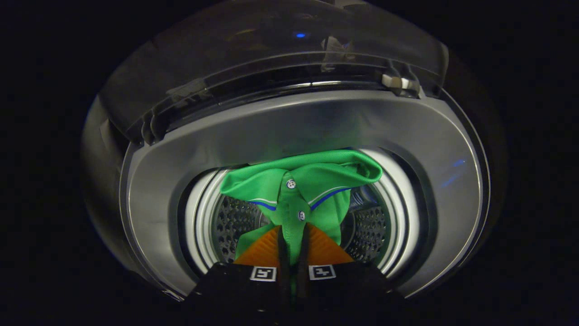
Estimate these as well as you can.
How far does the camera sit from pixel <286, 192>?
0.135 m
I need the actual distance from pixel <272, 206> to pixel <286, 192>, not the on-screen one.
0.021 m
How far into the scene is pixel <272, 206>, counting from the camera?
0.138 m
